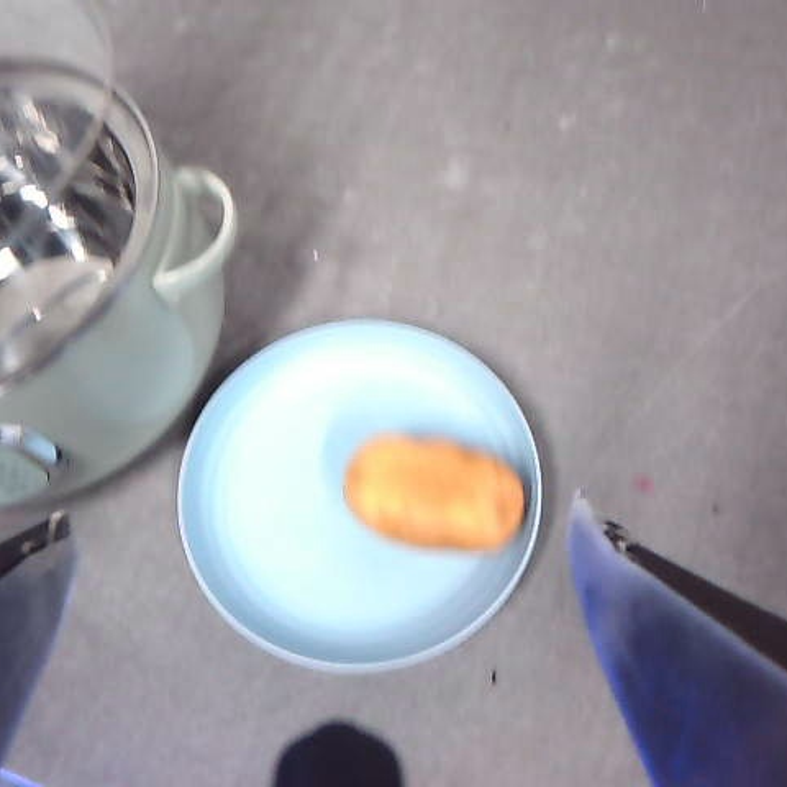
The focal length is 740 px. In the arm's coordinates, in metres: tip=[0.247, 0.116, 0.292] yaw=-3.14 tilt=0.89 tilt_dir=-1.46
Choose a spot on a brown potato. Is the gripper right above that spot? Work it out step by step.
Brown potato: pixel (428, 492)
Going straight down, the gripper lands at: (390, 708)
Error right in the picture ~ 0.024 m
Error up in the picture ~ 0.091 m
Picture right, in the arm's axes = (cos(yaw), sin(yaw)) = (cos(-3.14), sin(-3.14)) = (-1.000, -0.002)
Picture up, in the arm's axes = (-sin(yaw), cos(yaw)) = (0.002, -1.000)
Move = error right * picture right + error up * picture up = 0.024 * (-1.000, -0.002) + 0.091 * (0.002, -1.000) = (-0.024, -0.091) m
New position = tip + move = (0.247, 0.116) + (-0.024, -0.091) = (0.223, 0.025) m
Distance to move = sqrt((-0.024)**2 + (-0.091)**2) = 0.094 m
Lined up (within 0.02 m)? 0.094 >= 0.02, so no
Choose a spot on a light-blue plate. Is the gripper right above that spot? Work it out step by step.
Light-blue plate: pixel (322, 591)
Going straight down, the gripper lands at: (390, 708)
Error right in the picture ~ -0.035 m
Error up in the picture ~ 0.057 m
Picture right, in the arm's axes = (cos(yaw), sin(yaw)) = (cos(-3.14), sin(-3.14)) = (-1.000, -0.002)
Picture up, in the arm's axes = (-sin(yaw), cos(yaw)) = (0.002, -1.000)
Move = error right * picture right + error up * picture up = -0.035 * (-1.000, -0.002) + 0.057 * (0.002, -1.000) = (0.035, -0.057) m
New position = tip + move = (0.247, 0.116) + (0.035, -0.057) = (0.282, 0.059) m
Distance to move = sqrt(0.035**2 + (-0.057)**2) = 0.067 m
Lined up (within 0.02 m)? 0.067 >= 0.02, so no
